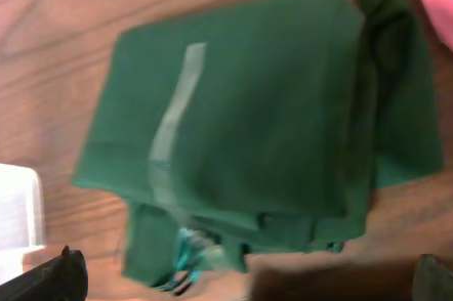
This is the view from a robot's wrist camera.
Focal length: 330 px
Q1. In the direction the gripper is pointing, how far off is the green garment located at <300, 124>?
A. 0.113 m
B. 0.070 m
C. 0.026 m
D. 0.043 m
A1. D.

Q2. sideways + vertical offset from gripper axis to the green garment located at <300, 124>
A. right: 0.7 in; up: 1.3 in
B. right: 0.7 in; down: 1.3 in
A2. A.

